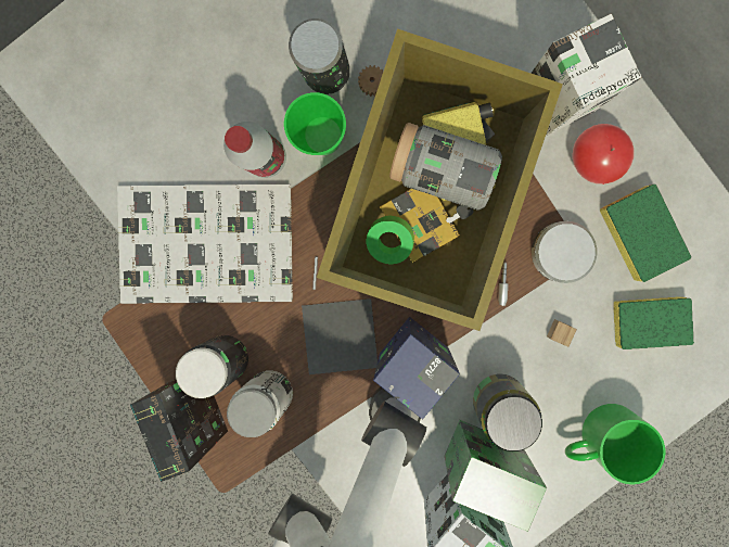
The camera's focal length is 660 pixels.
Input: which of the can located at [319, 55] and the surface at [683, 437] does the camera see from farther away
Output: surface at [683, 437]
Input: Depth of the surface at [365, 342] from the viewer? Answer in millimeters. Number only.
Output: 941
Input: What is the depth value of the jar located at [259, 404]? Answer in millimeters. Number only.
Output: 830
